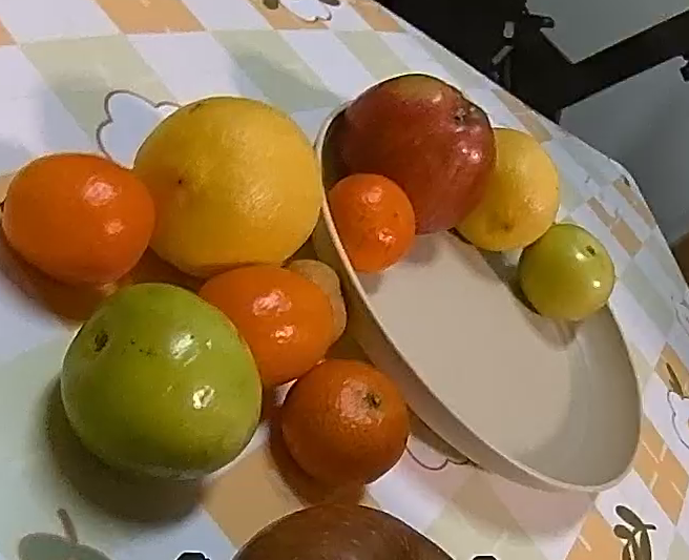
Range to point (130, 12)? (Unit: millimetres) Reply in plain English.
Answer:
Around 313 millimeters.
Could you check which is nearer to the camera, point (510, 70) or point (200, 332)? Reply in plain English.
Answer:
Pretty sure it's point (200, 332).
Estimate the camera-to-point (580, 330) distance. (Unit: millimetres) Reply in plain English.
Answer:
388 millimeters or so.
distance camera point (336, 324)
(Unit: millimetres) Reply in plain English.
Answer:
Point (336, 324) sits about 244 millimeters away.
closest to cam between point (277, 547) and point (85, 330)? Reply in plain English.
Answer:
Looks like point (277, 547).
